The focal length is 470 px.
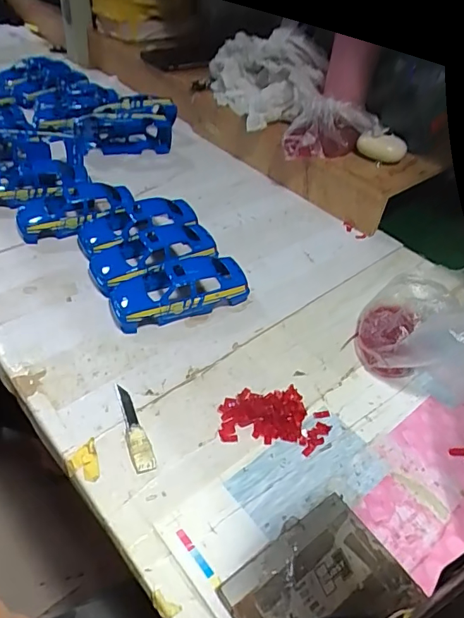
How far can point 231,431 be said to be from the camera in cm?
36.2

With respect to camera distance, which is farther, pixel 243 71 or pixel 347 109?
pixel 243 71

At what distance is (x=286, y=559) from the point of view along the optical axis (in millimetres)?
288

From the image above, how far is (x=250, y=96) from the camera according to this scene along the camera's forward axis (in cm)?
61.5

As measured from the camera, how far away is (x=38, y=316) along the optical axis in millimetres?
436

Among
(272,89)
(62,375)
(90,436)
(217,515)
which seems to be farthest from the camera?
(272,89)

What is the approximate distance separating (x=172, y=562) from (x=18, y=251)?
35.3 centimetres

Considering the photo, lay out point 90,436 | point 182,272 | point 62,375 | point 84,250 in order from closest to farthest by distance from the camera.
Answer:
point 90,436 < point 62,375 < point 182,272 < point 84,250

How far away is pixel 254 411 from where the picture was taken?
369 millimetres

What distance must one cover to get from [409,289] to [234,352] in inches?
6.58

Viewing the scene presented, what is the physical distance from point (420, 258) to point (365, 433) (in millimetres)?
253

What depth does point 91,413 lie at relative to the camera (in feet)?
1.193

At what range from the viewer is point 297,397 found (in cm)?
38.4

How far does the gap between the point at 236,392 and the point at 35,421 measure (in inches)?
6.27

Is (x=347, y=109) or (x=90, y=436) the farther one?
(x=347, y=109)

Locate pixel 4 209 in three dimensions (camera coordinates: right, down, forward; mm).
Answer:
(-264, -115, 545)

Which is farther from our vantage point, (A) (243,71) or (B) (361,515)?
(A) (243,71)

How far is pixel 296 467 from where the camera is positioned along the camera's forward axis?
343 mm

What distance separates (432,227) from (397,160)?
12.6cm

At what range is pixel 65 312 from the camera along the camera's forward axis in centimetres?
44.0

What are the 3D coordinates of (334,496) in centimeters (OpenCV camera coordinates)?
(7.0, 12.7, 31.8)

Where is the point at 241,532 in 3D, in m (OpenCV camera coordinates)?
(0.006, 0.146, 0.307)

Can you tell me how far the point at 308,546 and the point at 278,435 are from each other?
84 millimetres
